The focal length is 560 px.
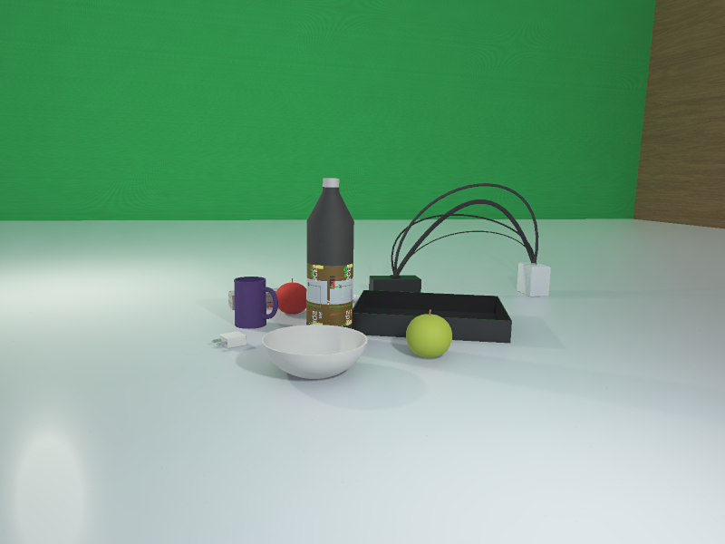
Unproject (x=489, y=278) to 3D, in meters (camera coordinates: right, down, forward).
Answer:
(0.408, 0.022, 1.786)

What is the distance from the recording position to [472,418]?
2.449 ft

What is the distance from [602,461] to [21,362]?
2.925 ft

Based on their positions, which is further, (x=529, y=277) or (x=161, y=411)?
(x=529, y=277)

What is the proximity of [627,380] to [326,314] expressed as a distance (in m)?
0.52

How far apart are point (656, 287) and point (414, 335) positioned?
108.6 centimetres

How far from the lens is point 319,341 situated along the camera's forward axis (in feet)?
3.22

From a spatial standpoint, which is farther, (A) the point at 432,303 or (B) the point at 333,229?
(A) the point at 432,303

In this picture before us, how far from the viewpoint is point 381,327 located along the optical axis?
1.12m

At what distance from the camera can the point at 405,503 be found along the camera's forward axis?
0.55 m

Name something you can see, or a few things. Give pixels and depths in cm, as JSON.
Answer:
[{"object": "bowl", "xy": [314, 344], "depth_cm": 97.7}, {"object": "mug", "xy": [252, 302], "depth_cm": 114.4}, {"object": "charger", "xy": [231, 339], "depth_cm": 101.8}, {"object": "tray", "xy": [438, 307], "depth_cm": 133.0}]

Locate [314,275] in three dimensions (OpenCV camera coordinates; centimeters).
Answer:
(-8.9, 0.6, 102.1)

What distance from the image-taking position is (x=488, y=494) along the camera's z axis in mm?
567

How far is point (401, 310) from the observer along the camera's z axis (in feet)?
4.35

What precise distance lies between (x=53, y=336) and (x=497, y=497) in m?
0.89

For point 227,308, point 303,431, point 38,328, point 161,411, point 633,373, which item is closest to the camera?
point 303,431

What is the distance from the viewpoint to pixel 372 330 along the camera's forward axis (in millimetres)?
1120

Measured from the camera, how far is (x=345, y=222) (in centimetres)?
100.6
